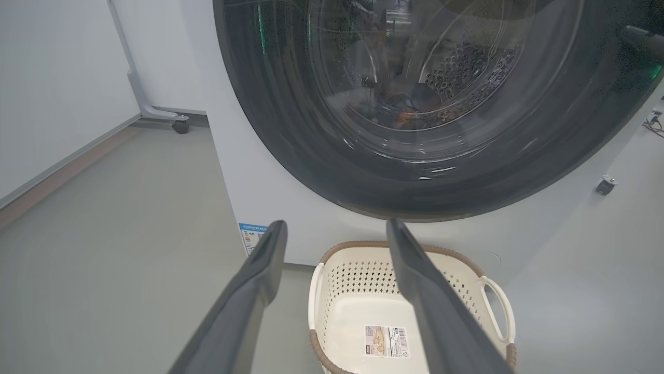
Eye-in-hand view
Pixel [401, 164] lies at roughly fourteen inches from the camera.
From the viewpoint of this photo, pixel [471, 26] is ten inches away.
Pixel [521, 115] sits twelve inches from the camera.
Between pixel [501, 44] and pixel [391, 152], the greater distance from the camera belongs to pixel [391, 152].
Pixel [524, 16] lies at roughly ten inches from the camera.
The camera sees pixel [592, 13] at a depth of nine inches.
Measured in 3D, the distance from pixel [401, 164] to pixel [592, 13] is ten inches.
